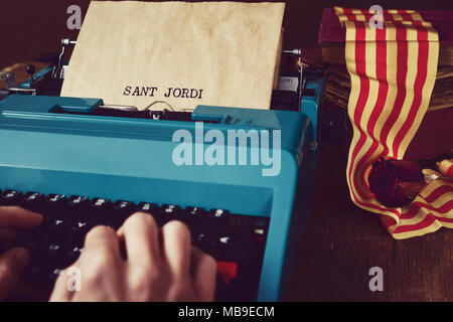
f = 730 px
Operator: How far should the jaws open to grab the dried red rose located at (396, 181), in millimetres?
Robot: 48
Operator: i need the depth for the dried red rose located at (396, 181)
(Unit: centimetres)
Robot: 63.6
